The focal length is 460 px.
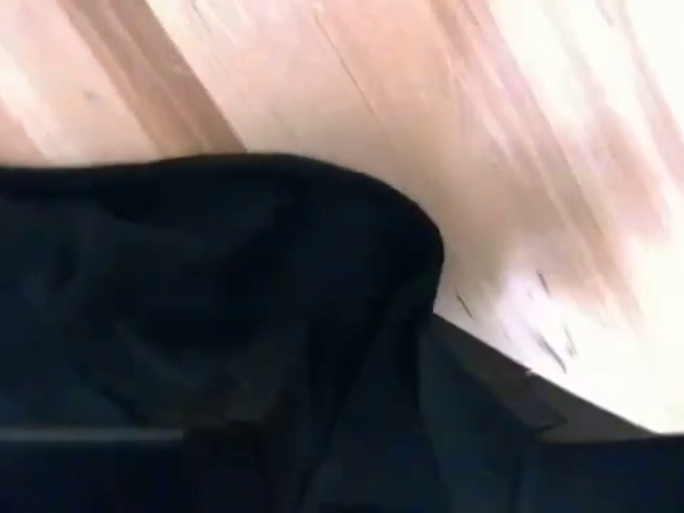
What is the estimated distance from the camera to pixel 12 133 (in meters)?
0.110

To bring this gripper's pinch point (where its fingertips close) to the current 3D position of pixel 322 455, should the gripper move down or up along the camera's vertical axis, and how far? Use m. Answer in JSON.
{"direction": "down", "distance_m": 0.032}

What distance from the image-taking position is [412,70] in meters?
0.099

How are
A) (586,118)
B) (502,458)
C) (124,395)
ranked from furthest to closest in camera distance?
1. (124,395)
2. (586,118)
3. (502,458)

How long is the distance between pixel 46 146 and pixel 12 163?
0.034 ft

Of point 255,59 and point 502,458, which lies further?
point 255,59

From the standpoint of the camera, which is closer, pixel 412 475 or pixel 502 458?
pixel 502 458

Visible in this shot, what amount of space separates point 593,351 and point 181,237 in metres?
0.107

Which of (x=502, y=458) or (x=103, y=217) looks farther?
(x=103, y=217)

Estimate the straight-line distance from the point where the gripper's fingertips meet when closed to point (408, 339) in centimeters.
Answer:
1.2

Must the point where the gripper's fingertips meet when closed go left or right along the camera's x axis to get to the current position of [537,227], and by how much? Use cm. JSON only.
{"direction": "right", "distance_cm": 4.0}

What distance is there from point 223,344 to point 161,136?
54 mm

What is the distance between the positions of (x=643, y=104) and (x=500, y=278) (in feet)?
0.153

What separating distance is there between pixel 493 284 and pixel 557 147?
34 millimetres

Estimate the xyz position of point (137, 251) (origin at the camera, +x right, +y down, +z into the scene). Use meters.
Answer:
(-0.050, -0.001, 0.111)

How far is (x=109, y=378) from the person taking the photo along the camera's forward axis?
122 millimetres

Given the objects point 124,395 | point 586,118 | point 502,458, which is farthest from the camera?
point 124,395

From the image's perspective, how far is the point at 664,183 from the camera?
4.03 inches

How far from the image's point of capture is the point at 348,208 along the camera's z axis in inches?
4.17

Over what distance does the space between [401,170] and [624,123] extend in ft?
0.155

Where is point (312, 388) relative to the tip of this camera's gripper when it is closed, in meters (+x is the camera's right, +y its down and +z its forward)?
(-0.013, 0.013, 0.006)

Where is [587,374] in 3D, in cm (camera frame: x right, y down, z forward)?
(6.4, 3.1, 12.2)

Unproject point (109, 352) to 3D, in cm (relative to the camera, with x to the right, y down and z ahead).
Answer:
(-6.2, 2.6, 12.0)

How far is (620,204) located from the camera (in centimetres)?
10.5

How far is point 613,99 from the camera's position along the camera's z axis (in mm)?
97

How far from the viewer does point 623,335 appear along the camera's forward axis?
11.6cm

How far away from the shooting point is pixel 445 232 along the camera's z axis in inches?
4.35
